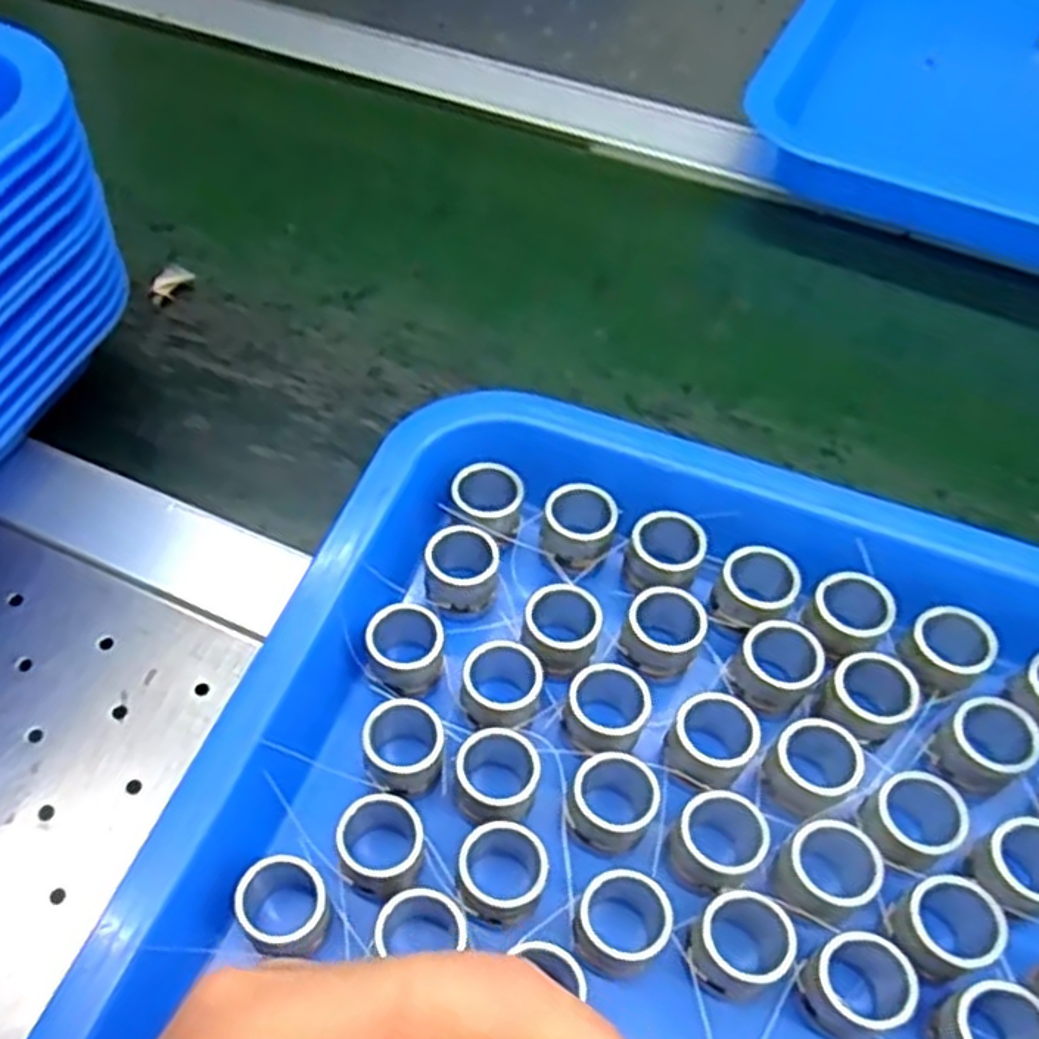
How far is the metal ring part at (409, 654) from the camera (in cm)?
31.6
